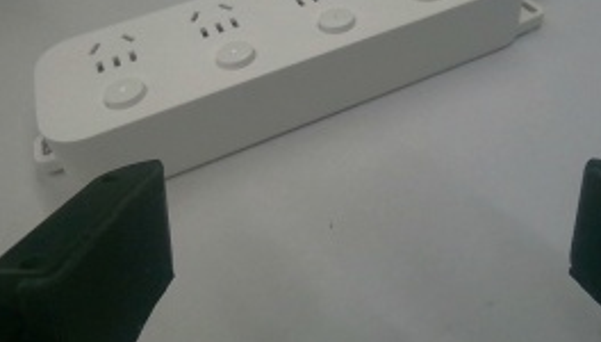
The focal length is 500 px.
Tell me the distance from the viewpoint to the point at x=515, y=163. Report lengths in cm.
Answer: 17.8 cm
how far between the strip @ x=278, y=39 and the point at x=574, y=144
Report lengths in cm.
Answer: 11.8 cm
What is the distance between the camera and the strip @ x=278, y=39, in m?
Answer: 0.191 m
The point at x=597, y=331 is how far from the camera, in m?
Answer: 0.136 m
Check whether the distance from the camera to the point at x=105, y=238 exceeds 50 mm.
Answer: Yes
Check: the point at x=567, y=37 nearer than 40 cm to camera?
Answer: Yes
